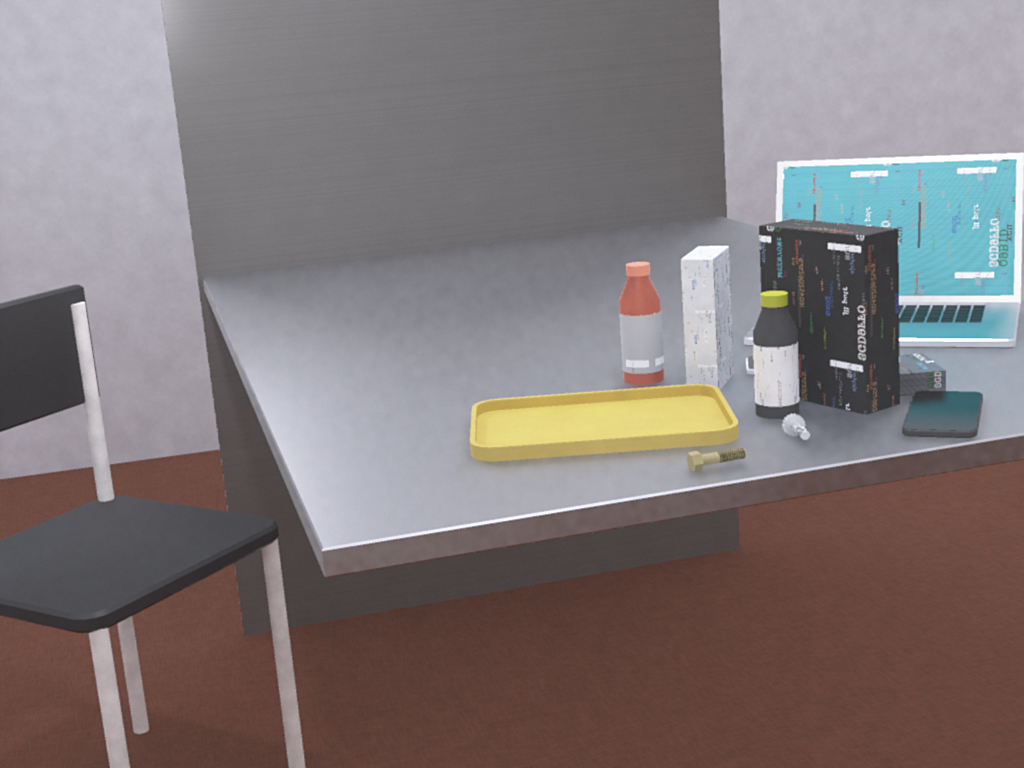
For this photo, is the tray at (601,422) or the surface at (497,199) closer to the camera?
The tray at (601,422) is in front.
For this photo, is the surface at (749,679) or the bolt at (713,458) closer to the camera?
The bolt at (713,458) is in front.
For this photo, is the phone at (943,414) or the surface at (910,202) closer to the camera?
The phone at (943,414) is in front.
